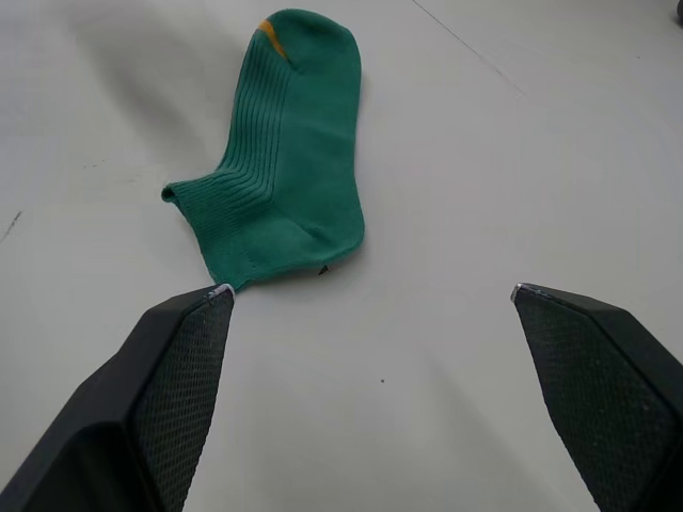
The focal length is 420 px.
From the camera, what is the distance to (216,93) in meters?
0.278

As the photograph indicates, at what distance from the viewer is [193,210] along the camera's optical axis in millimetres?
204

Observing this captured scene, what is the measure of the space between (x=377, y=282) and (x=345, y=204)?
4.8cm

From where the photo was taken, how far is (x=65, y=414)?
0.189 ft

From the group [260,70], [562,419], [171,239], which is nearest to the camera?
[562,419]

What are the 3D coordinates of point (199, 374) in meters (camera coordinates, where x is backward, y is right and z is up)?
(-0.078, -0.026, -0.023)

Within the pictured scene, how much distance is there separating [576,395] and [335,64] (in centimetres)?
28.1

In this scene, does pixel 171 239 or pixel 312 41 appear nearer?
pixel 171 239

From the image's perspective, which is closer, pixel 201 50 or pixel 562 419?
pixel 562 419

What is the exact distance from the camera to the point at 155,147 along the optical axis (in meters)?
0.242

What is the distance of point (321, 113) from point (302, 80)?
0.111 feet

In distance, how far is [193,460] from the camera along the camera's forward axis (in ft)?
0.245

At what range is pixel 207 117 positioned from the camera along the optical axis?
0.264 meters

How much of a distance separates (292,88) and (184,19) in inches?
4.63

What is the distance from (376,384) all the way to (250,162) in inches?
5.50

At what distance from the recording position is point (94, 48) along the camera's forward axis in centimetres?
28.5

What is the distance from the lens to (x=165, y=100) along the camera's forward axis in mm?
266

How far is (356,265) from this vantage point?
0.711ft

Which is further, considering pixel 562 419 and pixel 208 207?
pixel 208 207

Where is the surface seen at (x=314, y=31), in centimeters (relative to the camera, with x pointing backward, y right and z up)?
(-30.2, -1.8, 16.0)

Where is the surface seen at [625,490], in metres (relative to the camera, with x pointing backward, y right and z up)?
(-0.064, 0.045, -0.037)

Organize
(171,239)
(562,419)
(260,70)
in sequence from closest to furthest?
1. (562,419)
2. (171,239)
3. (260,70)

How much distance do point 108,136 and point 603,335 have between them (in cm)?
26.2
